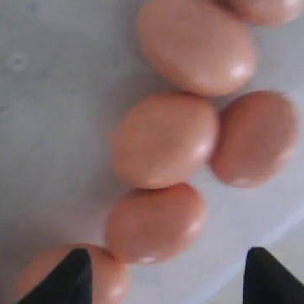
Operator: Tell me how much farther the gripper must advance to line up with the egg at x=155, y=222.
A. 8 centimetres B. 19 centimetres C. 12 centimetres
Robot: A
